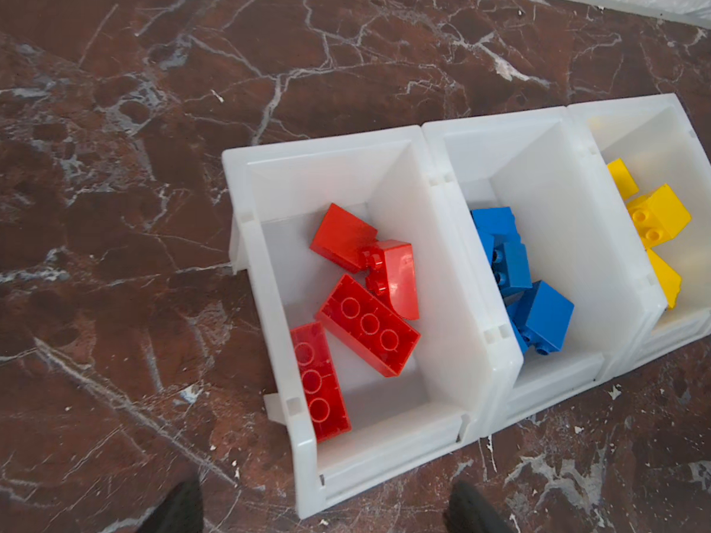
camera depth of the bins at (426, 136) (mm): 248
the point at (301, 448) compared to the point at (496, 382), nearer: point at (301, 448)
the point at (169, 234) depth value (mm): 257
the point at (366, 142) depth (from camera) (mm): 232
camera depth of the point at (272, 17) (mm): 334
farther-by the point at (668, 128) vs the point at (41, 356) (mm): 131
